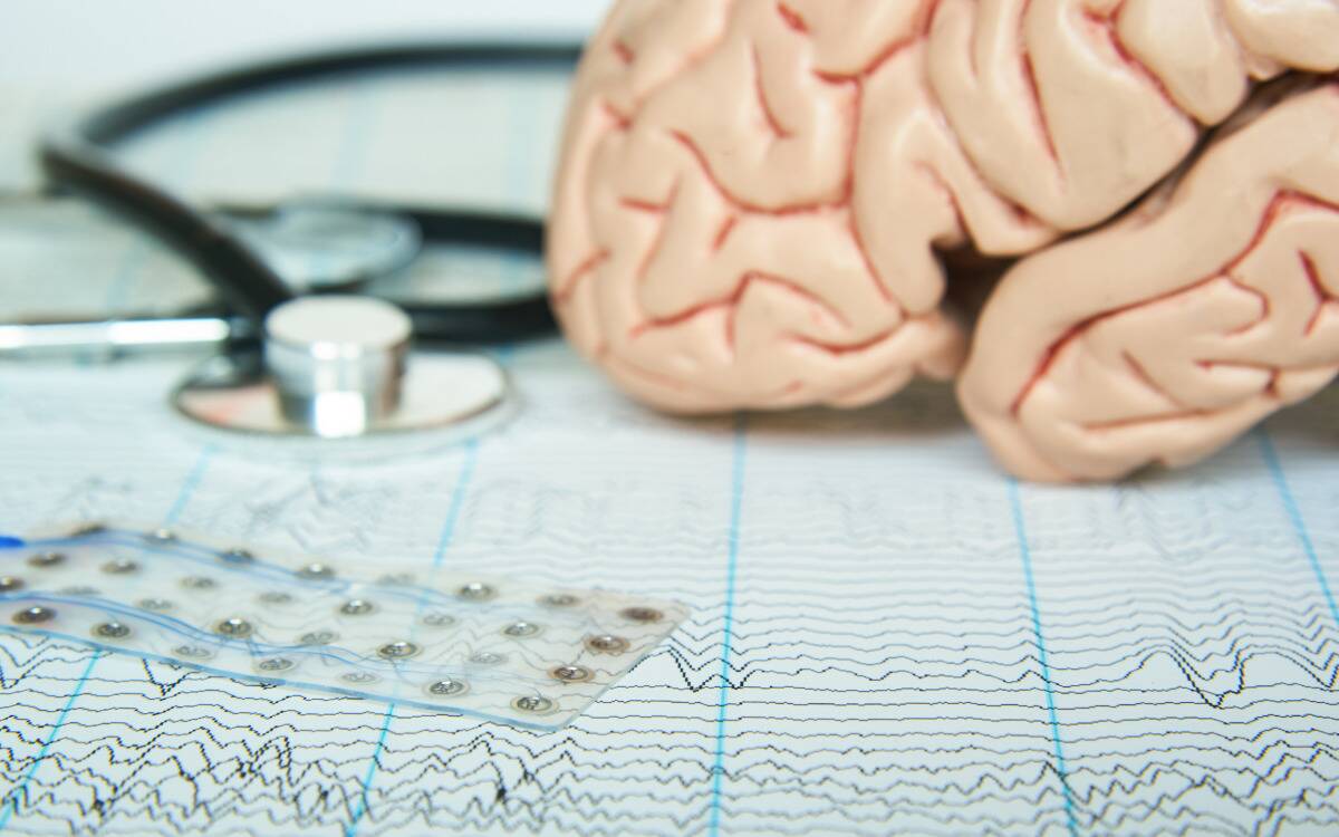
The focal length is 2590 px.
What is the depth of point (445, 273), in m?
0.410
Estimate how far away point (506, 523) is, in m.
0.323
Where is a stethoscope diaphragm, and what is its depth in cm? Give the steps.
Pixel: (346, 384)
Edge pixels: (182, 382), (511, 390)
Size in pixels = √((511 - 182)² + (390 - 382)²) = 329 px
True size ≈ 4.4 cm
Distance from the camera = focal length · true size / size in pixels = 2590 · 4.4 / 329 = 34.6 cm
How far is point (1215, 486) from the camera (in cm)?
33.7
